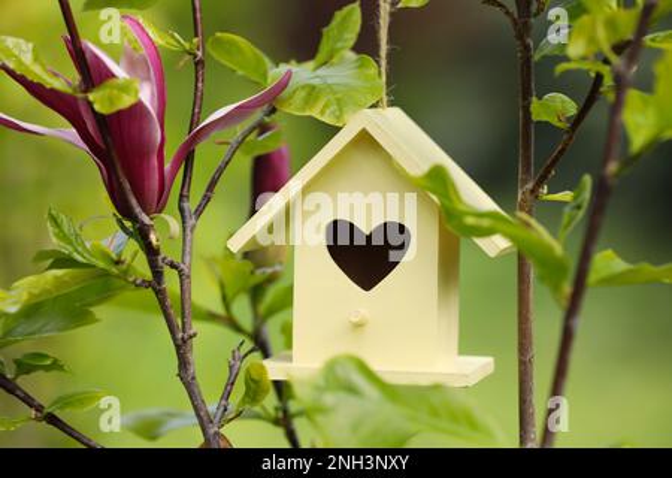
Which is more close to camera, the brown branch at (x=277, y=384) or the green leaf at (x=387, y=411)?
green leaf
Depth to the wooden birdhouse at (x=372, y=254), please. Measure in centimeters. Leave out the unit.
89
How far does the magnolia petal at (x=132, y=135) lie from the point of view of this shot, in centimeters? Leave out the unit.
80
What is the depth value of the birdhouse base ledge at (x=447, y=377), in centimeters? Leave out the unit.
85
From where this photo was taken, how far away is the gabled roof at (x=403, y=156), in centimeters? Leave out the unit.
85
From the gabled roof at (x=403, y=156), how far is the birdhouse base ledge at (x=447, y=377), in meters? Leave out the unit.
0.11
